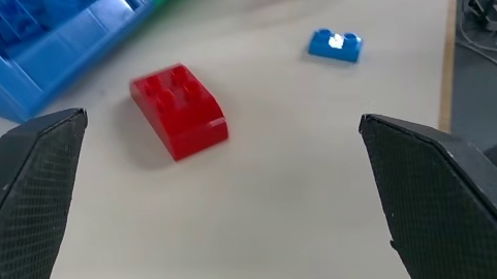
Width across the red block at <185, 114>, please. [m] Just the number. 0.035
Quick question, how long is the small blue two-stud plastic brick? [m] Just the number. 0.031
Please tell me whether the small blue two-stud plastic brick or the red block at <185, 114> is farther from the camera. small blue two-stud plastic brick
